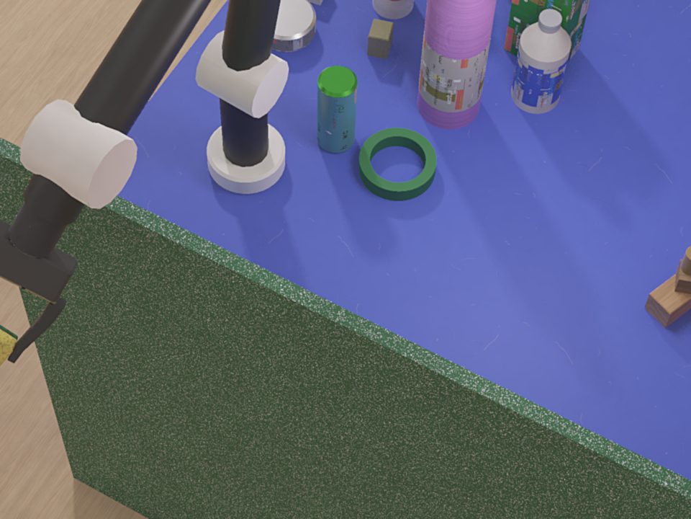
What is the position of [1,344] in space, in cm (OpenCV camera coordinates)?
(-37.5, 9.3, 180.0)

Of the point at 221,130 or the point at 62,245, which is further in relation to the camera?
the point at 221,130

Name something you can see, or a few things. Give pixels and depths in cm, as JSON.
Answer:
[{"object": "bottle", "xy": [541, 64], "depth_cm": 221.6}, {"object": "can", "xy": [336, 109], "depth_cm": 217.5}]

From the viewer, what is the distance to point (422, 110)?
229.2 centimetres

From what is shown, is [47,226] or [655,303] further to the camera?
[655,303]

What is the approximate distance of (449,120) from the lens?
89.49 inches

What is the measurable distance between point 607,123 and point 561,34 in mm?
167

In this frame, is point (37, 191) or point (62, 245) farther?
point (62, 245)

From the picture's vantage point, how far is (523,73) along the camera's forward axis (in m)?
2.25

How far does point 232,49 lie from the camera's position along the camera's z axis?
2028mm

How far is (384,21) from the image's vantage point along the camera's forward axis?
233.3cm

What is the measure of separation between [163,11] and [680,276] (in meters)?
0.78

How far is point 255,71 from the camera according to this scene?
80.32 inches

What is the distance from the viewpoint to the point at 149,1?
1.72 metres

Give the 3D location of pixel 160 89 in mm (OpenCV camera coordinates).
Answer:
(-259, -238, 2316)

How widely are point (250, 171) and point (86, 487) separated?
78.7 centimetres

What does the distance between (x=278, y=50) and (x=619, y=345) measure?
2.123ft

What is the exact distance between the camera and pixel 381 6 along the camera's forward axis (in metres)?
2.38
